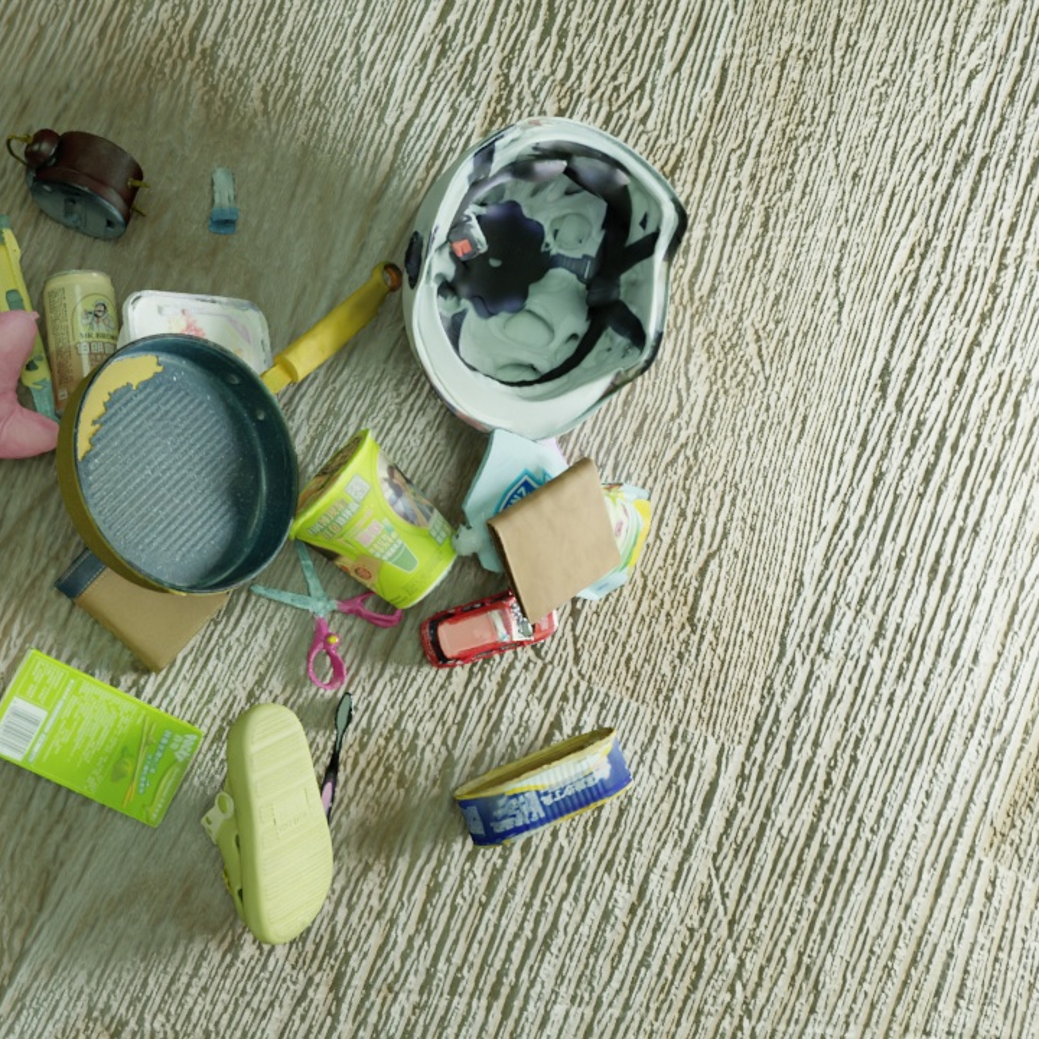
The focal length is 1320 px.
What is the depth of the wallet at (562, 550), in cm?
107.4
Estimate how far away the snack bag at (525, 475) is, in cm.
110.0
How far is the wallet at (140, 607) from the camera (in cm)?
107.8
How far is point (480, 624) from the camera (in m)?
1.100
